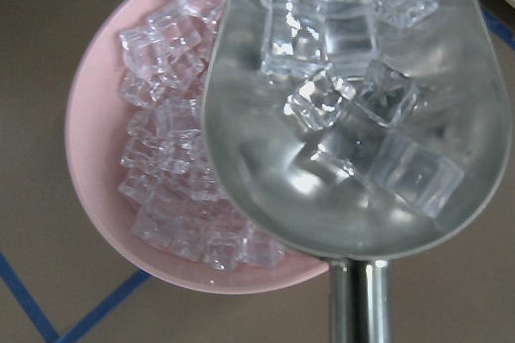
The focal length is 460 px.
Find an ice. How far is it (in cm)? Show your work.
Position in the image: (423, 177)
Edge pixels: (377, 155), (451, 195)
Span in the image = √((451 - 377)² + (195 - 155)²) = 84 px
Actual span ≈ 2.6 cm
Distance from the camera = focal length × actual span / span in the image = 460 × 2.6 / 84 = 14.2 cm
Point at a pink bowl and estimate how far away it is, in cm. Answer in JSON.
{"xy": [97, 115], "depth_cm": 28.3}
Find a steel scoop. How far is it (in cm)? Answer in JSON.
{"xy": [348, 224], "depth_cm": 13.9}
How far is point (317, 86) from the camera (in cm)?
15.8
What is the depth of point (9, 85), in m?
0.374
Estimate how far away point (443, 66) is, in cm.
16.1
